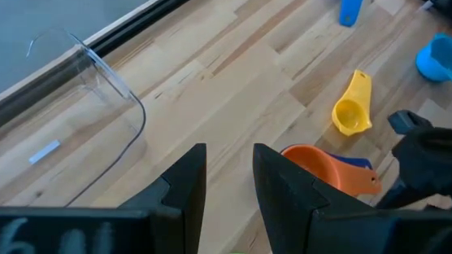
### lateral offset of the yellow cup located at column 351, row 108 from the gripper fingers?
right by 207 mm

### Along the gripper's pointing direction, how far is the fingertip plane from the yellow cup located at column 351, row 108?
281 mm

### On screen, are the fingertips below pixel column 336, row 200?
no

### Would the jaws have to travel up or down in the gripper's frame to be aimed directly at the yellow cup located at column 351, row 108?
down

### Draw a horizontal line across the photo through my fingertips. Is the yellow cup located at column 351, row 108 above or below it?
above

